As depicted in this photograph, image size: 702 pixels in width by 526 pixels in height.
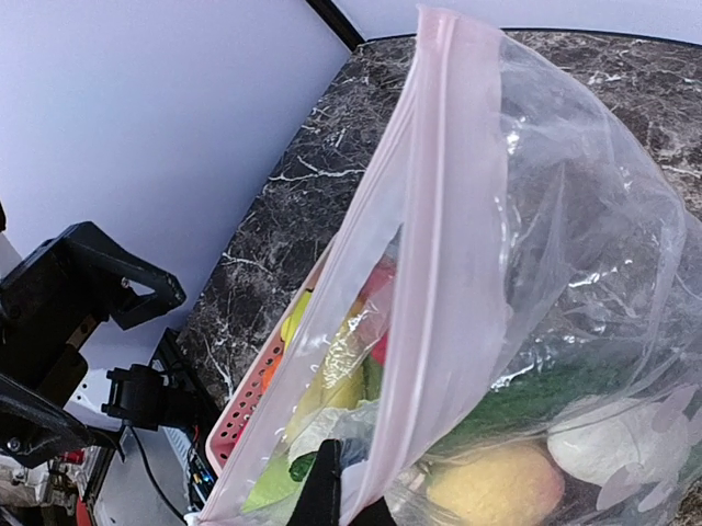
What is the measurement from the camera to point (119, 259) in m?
0.160

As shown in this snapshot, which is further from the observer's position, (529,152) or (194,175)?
(194,175)

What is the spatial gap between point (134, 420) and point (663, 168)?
2.204 feet

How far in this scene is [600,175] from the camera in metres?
0.248

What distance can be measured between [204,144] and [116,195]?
179mm

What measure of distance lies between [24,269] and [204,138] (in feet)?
1.715

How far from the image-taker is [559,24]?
40.2cm

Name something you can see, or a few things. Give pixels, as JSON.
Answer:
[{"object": "stiffer zipper", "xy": [439, 219]}]

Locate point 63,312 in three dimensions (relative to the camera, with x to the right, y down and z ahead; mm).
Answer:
(-152, 27, 166)

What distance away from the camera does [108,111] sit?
48.8 centimetres

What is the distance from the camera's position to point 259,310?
0.533 meters

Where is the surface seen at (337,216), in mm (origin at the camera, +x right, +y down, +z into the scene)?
(-5, -65, 513)

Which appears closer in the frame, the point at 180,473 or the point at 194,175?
the point at 180,473

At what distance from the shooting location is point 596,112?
26.8 centimetres

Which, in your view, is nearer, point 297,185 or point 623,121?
point 623,121

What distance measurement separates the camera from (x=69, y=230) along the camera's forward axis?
17.1cm

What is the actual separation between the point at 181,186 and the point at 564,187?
580 mm

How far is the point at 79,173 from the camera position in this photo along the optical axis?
0.487m
